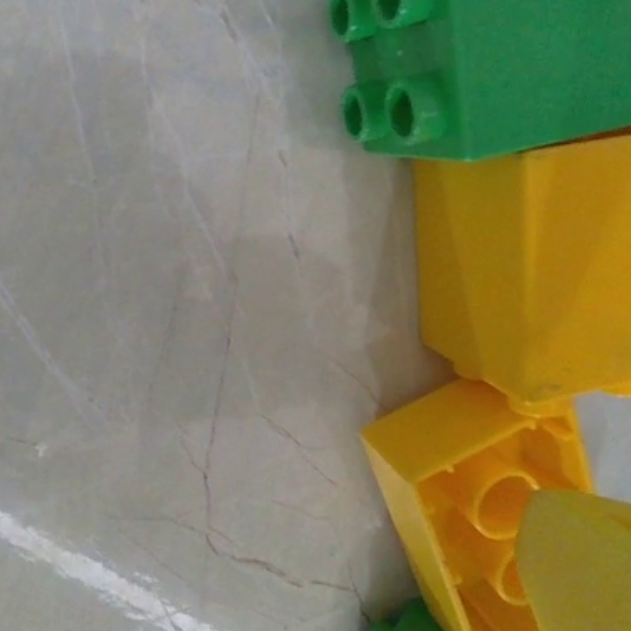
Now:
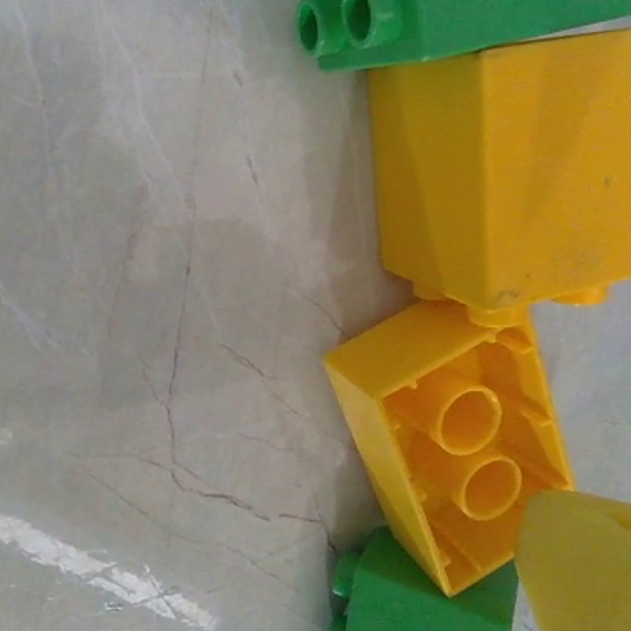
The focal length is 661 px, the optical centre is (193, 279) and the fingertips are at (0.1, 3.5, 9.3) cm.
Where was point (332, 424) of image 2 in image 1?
[367, 495]
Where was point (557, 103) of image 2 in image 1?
[602, 200]
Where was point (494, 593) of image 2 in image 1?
out of view
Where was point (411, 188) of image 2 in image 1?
[453, 272]
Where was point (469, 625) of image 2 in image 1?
out of view
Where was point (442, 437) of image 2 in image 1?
[478, 520]
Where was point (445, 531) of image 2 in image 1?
[480, 610]
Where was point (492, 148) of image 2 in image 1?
[533, 245]
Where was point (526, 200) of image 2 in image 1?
[567, 295]
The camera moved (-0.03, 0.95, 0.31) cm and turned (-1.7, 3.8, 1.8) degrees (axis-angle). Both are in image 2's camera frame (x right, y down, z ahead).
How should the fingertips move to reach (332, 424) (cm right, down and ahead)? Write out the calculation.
Match in image 1: (367, 495)
Lens distortion: small
With the camera's turn undone = (367, 495) rotated by (1.7, -3.8, -1.8) degrees = (326, 466)
Shift in y = 466 - 424 = 42 px
Pixels from centre = 466 - 279 = 187 px
Depth = (focal length × move down - pixels from centre × move ahead) / shift = (661 × 0.95 - 187 × 0.31) / 42 = (627.95 - 57.97) / 42 = 569.98 / 42 = 13.6 cm
Right of the camera = (x - centre x) × depth / focal length = (332 - 193) × 13.6 / 661 = 2.9 cm
Down from the camera = (y - centre y) × depth / focal length = (424 - 279) × 13.6 / 661 = 3.0 cm
From the fingertips = (right, down, depth) - fingertips = (2.9, 3.0, 13.6) - (0.1, 3.5, 9.3) = (2.8, -0.5, 4.3) cm
Between the fingers? no
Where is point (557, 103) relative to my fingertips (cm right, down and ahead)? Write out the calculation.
Match in image 1: (602, 200)
Lens distortion: small
With the camera's turn undone = (602, 200) rotated by (1.7, -3.8, -1.8) degrees = (542, 172)
Shift in y = 172 - 103 = 69 px
Pixels from centre = 172 - 279 = -107 px
Depth = (focal length × move down - pixels from centre × move ahead) / shift = (661 × 0.95 - (-107) × 0.31) / 69 = (627.95 - (-33.17)) / 69 = 661.12 / 69 = 9.6 cm
Right of the camera = (x - centre x) × depth / focal length = (557 - 193) × 9.6 / 661 = 5.3 cm
Down from the camera = (y - centre y) × depth / focal length = (103 - 279) × 9.6 / 661 = -2.6 cm
From the fingertips = (right, down, depth) - fingertips = (5.3, -2.6, 9.6) - (0.1, 3.5, 9.3) = (5.2, -6.1, 0.3) cm
Between the fingers? no
